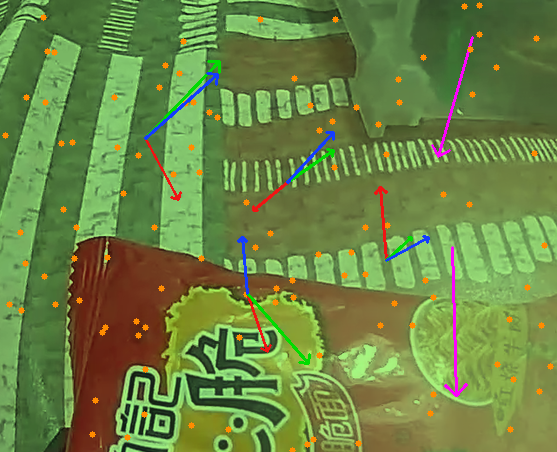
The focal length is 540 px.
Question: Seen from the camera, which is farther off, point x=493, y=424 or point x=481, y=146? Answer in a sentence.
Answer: Point x=481, y=146 is the more distant one.

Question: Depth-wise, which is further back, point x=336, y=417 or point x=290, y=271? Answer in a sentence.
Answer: Point x=290, y=271 is the more distant one.

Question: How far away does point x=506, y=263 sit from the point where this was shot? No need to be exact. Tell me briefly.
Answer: Looks like 130 millimeters.

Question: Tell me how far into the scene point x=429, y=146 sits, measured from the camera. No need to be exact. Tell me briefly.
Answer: Depth: 159 millimeters.

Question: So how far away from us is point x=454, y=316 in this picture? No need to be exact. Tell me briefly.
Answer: Close to 98 millimeters.

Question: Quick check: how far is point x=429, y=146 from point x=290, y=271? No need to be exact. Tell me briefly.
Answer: Approximately 61 millimeters.

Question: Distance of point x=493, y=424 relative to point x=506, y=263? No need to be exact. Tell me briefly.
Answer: Close to 55 millimeters.

